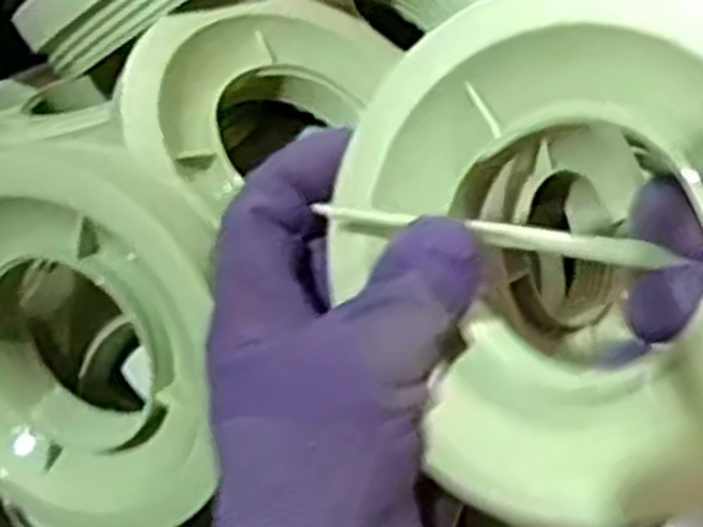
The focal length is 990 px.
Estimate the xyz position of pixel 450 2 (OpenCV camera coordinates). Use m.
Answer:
(0.051, -0.134, 0.503)

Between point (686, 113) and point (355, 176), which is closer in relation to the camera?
point (686, 113)

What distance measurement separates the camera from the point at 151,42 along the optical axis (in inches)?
13.96

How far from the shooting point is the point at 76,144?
1.075ft

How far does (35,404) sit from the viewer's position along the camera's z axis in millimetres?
360

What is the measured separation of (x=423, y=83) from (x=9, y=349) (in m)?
0.19

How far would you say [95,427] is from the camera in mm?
366

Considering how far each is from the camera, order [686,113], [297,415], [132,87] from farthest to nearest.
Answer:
[132,87], [297,415], [686,113]

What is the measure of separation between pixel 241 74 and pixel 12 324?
12.3 cm

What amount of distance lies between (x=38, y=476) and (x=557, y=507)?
0.640 ft

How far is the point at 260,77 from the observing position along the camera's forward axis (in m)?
0.38

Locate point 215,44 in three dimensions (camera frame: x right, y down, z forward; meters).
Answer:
(-0.052, -0.084, 0.380)

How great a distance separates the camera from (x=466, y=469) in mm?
261

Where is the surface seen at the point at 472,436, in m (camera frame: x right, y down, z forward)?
(0.032, 0.046, 0.262)

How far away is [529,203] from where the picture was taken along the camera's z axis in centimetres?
41.9

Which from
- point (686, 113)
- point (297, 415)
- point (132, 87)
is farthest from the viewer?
point (132, 87)

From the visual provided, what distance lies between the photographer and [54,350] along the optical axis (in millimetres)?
397

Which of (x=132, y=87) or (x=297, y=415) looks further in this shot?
(x=132, y=87)

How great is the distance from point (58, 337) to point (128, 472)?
69 millimetres

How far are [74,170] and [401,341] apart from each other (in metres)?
0.12

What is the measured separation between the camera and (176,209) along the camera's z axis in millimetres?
307

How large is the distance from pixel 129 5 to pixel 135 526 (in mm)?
197

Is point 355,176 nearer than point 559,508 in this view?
No
